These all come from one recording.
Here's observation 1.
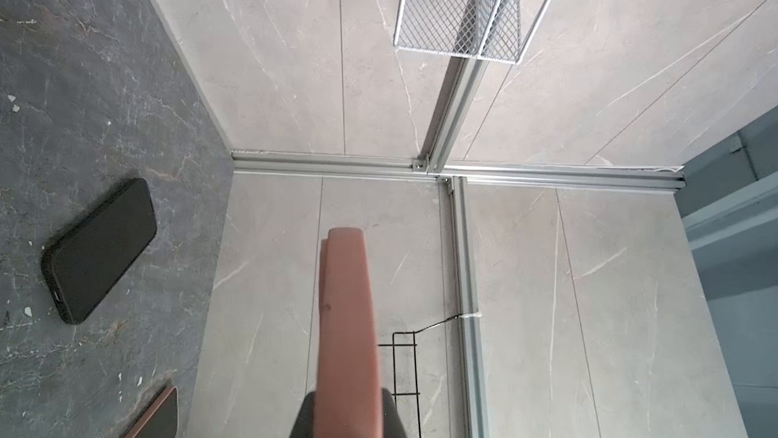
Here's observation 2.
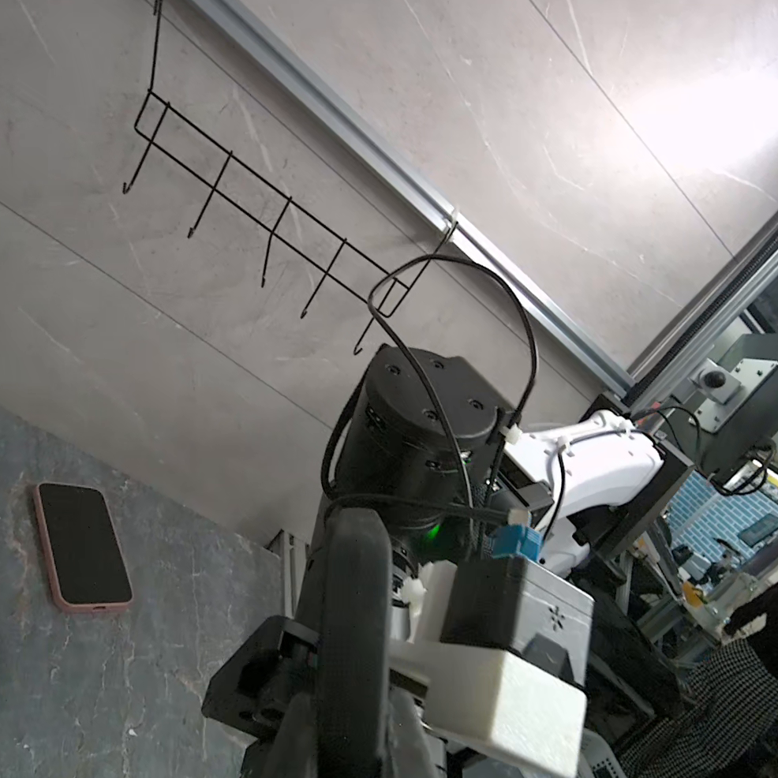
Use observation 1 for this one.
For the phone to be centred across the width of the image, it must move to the right.
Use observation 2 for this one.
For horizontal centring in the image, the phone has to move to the right.
